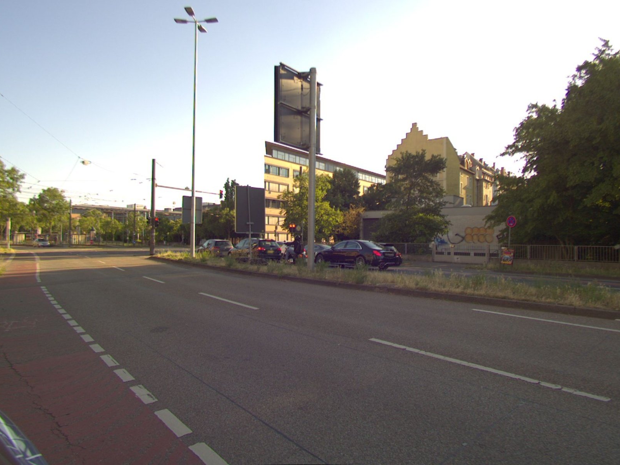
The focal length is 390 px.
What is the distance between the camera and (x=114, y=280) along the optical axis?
14.3 meters

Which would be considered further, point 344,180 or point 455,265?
point 344,180

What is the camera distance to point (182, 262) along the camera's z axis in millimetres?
21616

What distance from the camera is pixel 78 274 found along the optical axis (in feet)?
56.5

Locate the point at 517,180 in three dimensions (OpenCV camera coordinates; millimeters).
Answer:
(12659, -3077, 23632)

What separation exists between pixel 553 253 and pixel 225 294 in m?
24.5

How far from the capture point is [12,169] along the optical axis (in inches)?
1920

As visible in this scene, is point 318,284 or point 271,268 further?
point 271,268

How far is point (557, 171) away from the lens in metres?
23.9

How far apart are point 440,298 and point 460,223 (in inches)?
1302

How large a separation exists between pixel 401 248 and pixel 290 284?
784 inches

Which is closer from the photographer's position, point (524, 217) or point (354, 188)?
point (524, 217)

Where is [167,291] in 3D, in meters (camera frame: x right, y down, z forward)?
(-4.07, 1.65, 11.06)

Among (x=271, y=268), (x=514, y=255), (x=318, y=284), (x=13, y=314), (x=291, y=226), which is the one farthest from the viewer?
(x=291, y=226)

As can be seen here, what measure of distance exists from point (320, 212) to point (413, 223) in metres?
12.5

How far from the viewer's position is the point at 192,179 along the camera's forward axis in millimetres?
23218

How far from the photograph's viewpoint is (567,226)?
1031 inches

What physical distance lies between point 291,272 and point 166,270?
26.2 ft

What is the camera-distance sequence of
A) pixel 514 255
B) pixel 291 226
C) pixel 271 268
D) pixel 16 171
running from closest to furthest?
pixel 271 268 → pixel 514 255 → pixel 291 226 → pixel 16 171

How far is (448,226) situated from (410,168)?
5.81 m

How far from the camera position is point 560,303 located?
24.9 ft

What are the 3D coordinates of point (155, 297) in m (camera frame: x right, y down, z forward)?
(-4.01, 1.64, 9.99)

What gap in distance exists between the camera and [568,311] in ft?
24.0
